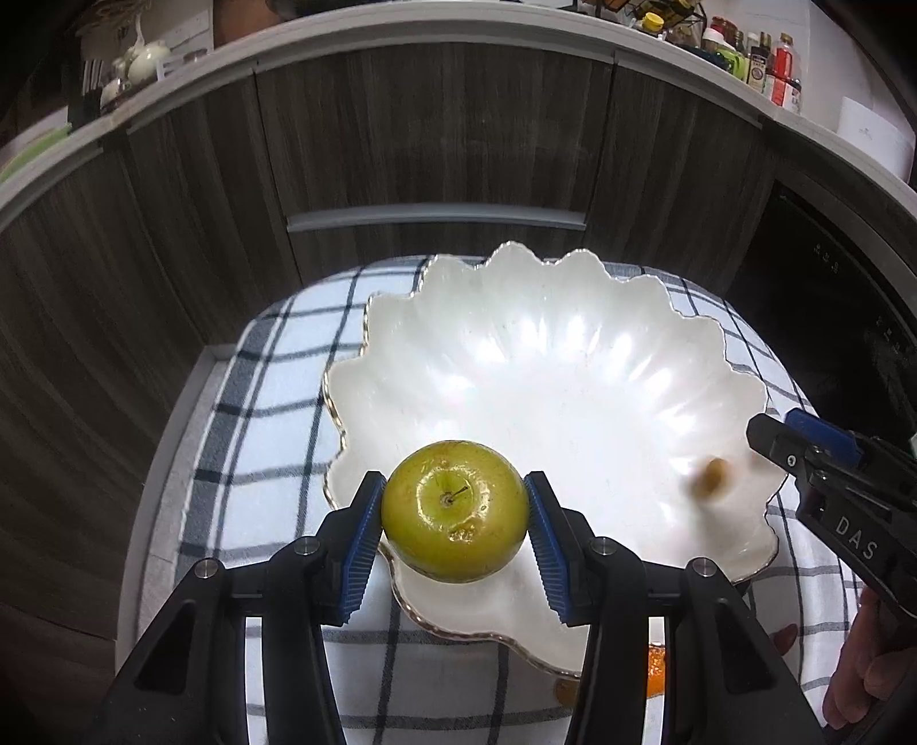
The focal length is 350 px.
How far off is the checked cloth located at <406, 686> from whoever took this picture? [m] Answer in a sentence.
From the lens, the checked cloth located at <406, 686> is about 0.136 m away.
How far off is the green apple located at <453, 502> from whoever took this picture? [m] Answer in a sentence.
From the lens, the green apple located at <453, 502> is about 0.095 m away.
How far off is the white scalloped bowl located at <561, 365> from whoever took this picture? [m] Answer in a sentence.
From the lens, the white scalloped bowl located at <561, 365> is about 0.268 m away.
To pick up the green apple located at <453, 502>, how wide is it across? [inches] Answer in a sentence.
The green apple located at <453, 502> is roughly 1.7 in across.
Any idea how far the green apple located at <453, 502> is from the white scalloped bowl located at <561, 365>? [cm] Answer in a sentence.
distance from the green apple located at <453, 502> to the white scalloped bowl located at <561, 365> is roughly 19.9 cm
